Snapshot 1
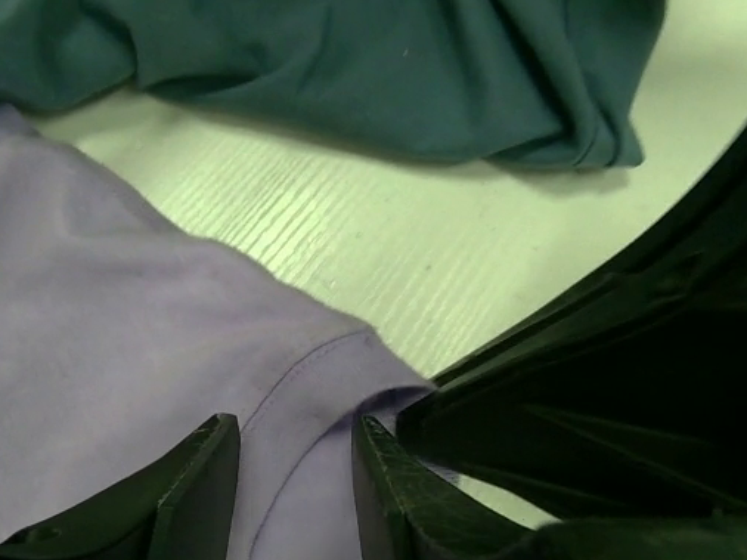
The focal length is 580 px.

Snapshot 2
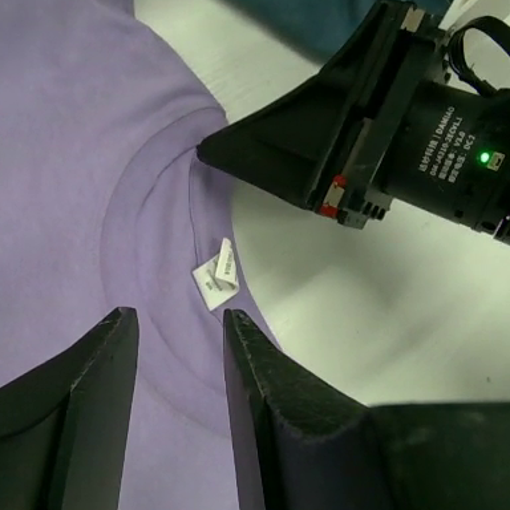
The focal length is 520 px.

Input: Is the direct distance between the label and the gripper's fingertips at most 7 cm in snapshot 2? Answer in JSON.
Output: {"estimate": false}
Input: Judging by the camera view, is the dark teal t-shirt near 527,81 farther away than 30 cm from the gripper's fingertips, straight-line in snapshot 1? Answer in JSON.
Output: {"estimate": false}
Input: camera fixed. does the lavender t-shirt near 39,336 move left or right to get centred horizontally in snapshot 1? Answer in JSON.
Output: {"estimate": "right"}
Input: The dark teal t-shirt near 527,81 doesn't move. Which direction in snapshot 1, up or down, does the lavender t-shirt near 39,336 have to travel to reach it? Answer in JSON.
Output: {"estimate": "up"}
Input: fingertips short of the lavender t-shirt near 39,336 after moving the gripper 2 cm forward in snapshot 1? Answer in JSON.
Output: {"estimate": true}
